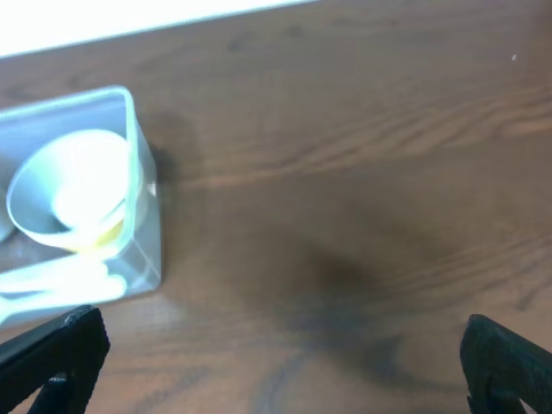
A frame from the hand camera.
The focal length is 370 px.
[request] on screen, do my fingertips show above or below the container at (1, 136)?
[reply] Below
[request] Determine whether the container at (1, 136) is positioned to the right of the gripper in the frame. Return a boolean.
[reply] False
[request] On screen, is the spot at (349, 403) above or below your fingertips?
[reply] Below
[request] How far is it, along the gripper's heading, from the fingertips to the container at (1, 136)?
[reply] About 10.9 in
